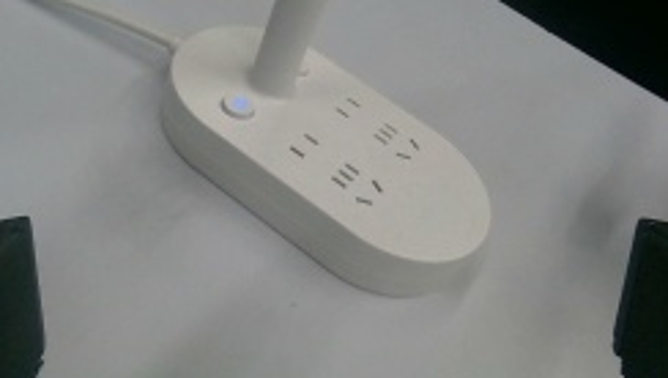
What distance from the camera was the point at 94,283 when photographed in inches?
9.00

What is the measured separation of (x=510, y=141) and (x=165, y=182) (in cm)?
23.3

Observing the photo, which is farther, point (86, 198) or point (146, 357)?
point (86, 198)

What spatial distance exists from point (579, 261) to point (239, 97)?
210 mm

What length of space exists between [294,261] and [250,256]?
0.068 feet

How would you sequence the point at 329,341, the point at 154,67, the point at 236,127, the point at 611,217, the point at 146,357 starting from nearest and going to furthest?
1. the point at 146,357
2. the point at 329,341
3. the point at 236,127
4. the point at 154,67
5. the point at 611,217

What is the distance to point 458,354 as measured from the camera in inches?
10.72

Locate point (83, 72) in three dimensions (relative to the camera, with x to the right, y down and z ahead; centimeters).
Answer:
(-13.3, -6.2, 30.3)

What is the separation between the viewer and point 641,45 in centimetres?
60.7

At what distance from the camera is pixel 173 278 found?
24.3 cm

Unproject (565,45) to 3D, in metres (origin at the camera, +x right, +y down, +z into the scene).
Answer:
(0.194, -0.122, 0.527)

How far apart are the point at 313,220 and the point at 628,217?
231 mm

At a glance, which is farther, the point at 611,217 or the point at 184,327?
the point at 611,217

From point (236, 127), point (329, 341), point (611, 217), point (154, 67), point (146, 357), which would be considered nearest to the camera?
point (146, 357)

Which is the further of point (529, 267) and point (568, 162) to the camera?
point (568, 162)

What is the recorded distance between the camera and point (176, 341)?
0.741 ft

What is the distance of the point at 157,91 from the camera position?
12.30 inches

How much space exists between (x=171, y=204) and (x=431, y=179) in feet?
0.414

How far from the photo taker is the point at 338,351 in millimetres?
250

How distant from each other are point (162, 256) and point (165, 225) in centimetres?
1.6

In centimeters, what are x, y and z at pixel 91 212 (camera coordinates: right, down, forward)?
(-10.6, 1.0, 25.0)

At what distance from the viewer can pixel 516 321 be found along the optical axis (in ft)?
0.979

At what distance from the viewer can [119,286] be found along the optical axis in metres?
0.232
